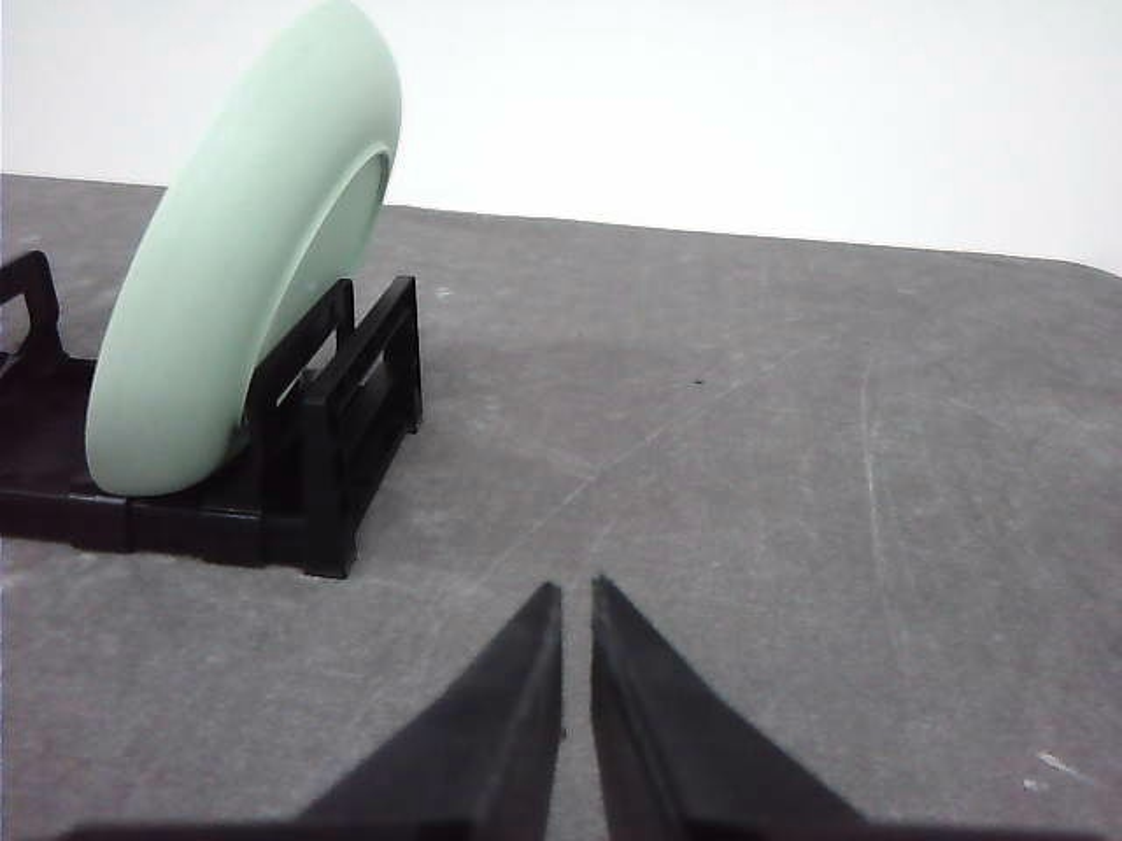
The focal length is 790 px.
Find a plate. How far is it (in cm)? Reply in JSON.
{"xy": [267, 214], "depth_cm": 22.8}
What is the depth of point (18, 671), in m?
0.257
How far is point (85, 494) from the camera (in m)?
0.301
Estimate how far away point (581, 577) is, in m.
0.314
